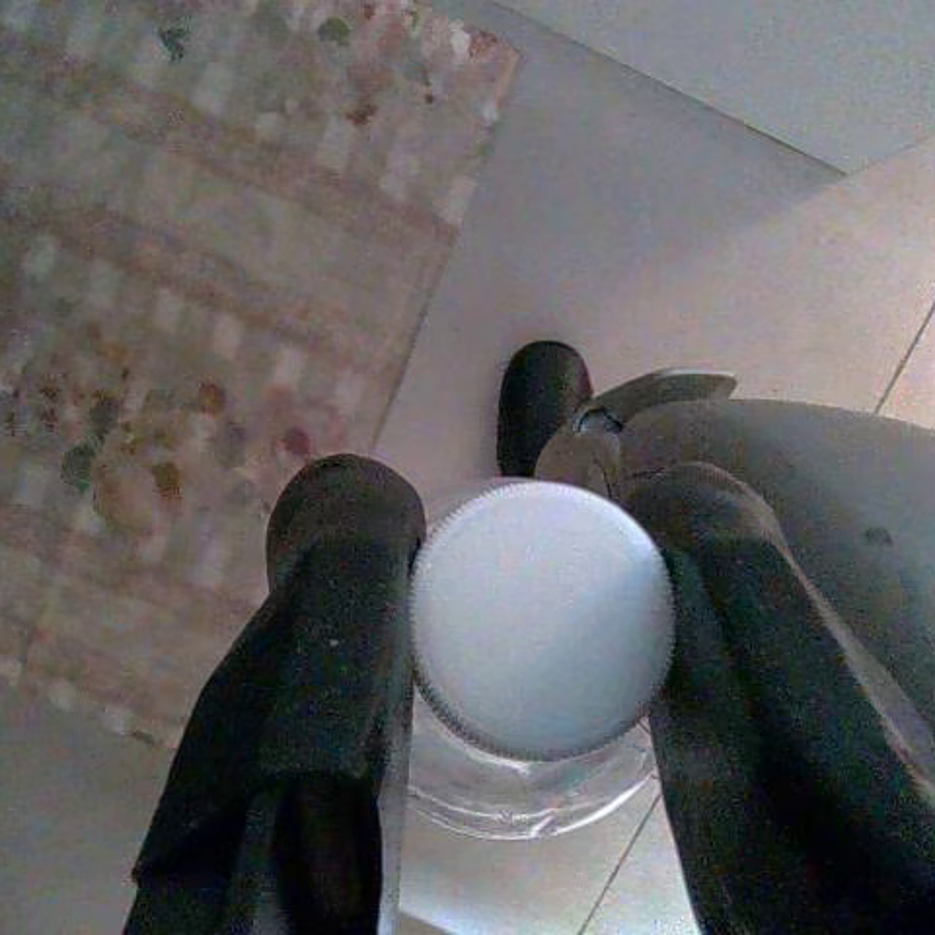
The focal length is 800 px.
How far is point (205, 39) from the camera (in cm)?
57.7
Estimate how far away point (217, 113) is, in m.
0.586
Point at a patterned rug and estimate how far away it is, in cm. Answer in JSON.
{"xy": [187, 209], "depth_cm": 59.8}
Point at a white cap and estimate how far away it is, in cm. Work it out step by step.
Position in the image: (544, 628)
Opposite edges: (542, 482), (542, 758)
Span in pixels = 758 − 482 = 276 px
Actual span ≈ 2.7 cm
Depth = focal length × actual span ÷ span in pixels = 800 × 2.7 ÷ 276 = 7.8 cm
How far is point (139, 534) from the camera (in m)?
0.645
